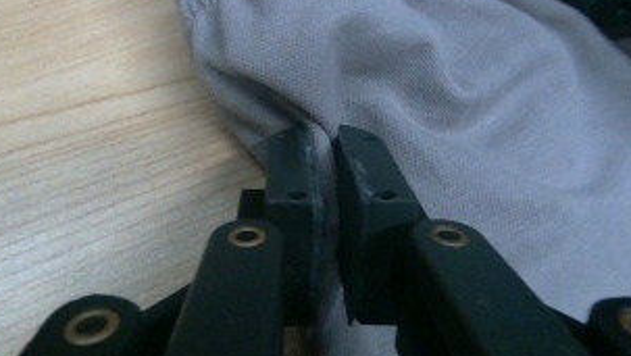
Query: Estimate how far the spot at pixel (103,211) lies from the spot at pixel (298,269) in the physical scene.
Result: 5.3cm
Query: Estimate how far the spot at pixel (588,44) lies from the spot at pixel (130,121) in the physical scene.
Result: 12.9cm
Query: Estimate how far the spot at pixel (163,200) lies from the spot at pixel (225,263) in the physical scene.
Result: 4.9cm
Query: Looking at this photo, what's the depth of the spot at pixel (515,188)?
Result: 10.4cm
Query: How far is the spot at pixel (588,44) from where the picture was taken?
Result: 13.3cm
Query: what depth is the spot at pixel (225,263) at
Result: 6.4cm
